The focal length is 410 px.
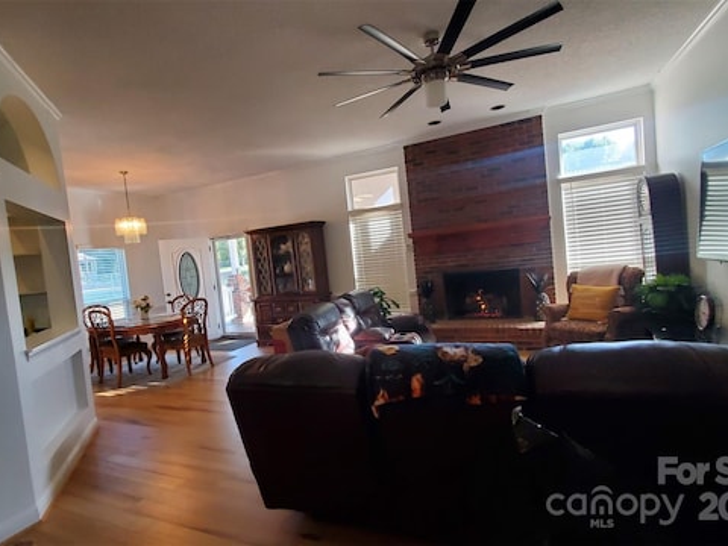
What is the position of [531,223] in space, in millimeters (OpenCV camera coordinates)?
(1952, -581, 4989)

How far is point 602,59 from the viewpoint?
362cm

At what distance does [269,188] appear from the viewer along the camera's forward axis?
6.54m

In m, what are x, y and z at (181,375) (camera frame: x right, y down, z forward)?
(-2.29, 1.27, 4.86)

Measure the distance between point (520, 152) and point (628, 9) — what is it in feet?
7.39

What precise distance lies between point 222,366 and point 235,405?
12.2 ft

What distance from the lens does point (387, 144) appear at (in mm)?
5632

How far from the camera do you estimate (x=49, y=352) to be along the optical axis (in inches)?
100

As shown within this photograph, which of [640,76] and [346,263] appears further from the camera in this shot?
[346,263]

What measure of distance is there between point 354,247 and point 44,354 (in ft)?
13.7

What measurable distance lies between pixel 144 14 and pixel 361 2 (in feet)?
3.93

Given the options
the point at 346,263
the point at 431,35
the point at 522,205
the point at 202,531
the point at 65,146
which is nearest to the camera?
the point at 202,531

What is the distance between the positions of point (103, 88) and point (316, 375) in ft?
9.13

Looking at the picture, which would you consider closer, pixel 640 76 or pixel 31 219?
pixel 31 219

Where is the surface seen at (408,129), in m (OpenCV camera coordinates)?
(0.53, -1.76, 5.06)

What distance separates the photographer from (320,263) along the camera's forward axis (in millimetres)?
6155

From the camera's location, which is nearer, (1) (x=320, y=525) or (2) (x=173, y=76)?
(1) (x=320, y=525)

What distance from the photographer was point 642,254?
4.68m

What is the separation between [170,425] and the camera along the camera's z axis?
334 centimetres

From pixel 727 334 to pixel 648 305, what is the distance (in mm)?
512

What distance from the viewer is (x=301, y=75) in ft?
10.1

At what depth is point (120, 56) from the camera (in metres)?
2.48

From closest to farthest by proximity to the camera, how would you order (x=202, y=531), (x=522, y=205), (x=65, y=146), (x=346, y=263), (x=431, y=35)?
(x=202, y=531) → (x=431, y=35) → (x=65, y=146) → (x=522, y=205) → (x=346, y=263)
